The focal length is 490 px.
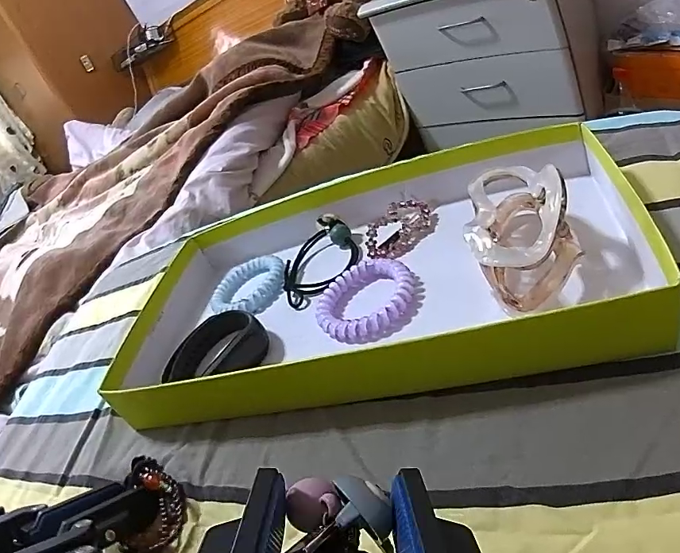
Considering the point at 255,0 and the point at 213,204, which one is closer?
the point at 213,204

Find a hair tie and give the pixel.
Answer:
(332,540)

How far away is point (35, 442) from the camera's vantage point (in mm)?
289

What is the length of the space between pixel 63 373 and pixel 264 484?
331mm

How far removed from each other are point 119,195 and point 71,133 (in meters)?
1.058

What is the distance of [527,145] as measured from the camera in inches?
10.41

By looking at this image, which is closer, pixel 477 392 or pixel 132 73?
pixel 477 392

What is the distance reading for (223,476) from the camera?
19.7 centimetres

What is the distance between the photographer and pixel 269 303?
284 millimetres

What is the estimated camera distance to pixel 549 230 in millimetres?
179

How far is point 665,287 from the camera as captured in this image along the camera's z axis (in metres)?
0.137

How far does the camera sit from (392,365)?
17.9cm

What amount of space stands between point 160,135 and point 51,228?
0.413m

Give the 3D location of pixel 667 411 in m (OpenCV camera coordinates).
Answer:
(0.113, 0.041, 0.136)

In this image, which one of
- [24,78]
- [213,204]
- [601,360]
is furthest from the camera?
[24,78]

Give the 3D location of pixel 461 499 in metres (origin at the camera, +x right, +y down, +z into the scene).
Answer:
(0.041, 0.072, 0.146)

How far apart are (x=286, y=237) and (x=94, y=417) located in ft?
0.575

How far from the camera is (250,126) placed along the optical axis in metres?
0.874
